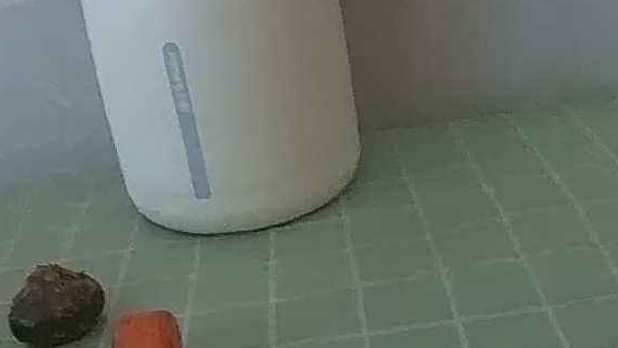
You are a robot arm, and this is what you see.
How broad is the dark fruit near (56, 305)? 3.9 cm
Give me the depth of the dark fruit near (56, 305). 34.6 cm
